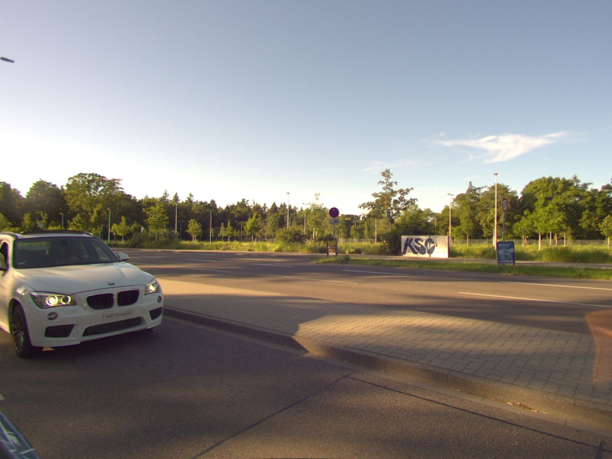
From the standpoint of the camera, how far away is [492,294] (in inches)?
364

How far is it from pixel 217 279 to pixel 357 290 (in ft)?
16.9

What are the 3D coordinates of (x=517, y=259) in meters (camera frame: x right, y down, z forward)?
(8.54, 1.19, 15.59)

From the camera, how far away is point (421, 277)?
13331 mm

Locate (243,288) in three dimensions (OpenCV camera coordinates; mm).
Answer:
(-1702, 1568, 10444)

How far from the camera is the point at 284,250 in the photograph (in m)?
33.7

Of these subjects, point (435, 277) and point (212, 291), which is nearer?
point (212, 291)

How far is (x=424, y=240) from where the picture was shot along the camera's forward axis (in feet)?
83.7

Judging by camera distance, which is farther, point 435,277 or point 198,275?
point 198,275

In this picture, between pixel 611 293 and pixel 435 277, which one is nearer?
pixel 611 293

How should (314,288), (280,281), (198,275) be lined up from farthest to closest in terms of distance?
(198,275), (280,281), (314,288)

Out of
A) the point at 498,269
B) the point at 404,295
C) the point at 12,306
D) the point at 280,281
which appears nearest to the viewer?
the point at 12,306

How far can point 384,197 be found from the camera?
92.2 ft

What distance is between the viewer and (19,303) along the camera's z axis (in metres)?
4.72

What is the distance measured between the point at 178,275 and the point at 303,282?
519 cm

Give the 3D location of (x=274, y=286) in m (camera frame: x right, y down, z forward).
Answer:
(-0.91, 1.60, 11.03)

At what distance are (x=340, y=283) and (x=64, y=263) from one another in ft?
25.2

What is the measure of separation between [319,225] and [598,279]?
71.0ft

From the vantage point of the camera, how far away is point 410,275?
1424 centimetres

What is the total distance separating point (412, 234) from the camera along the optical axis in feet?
89.1

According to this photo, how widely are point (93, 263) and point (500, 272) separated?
47.9 feet

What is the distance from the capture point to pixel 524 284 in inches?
447

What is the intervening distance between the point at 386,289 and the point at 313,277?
13.0ft
